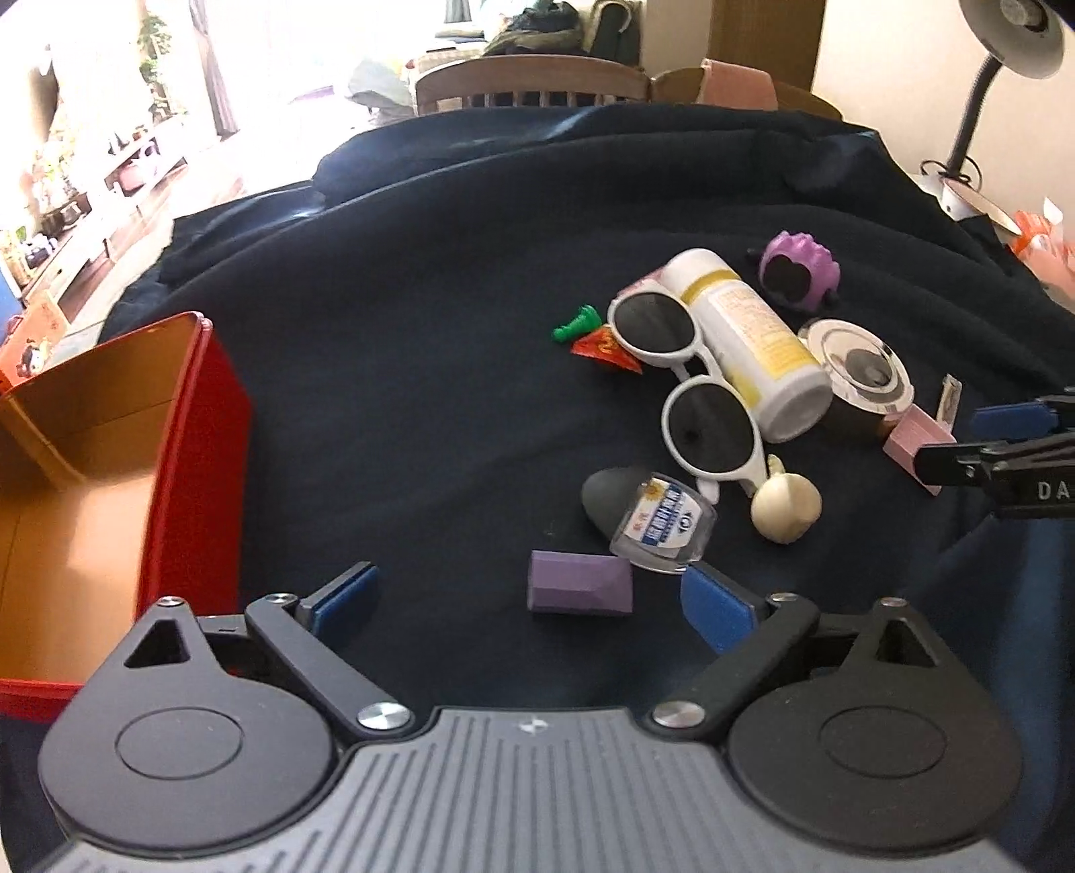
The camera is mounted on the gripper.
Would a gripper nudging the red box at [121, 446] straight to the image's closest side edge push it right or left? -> left
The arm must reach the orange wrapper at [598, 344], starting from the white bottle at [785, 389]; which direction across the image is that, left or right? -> left
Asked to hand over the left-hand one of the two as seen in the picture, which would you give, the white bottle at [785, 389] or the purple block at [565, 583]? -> the purple block
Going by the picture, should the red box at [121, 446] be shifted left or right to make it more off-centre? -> left
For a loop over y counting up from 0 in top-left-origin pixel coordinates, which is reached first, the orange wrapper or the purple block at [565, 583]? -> the orange wrapper
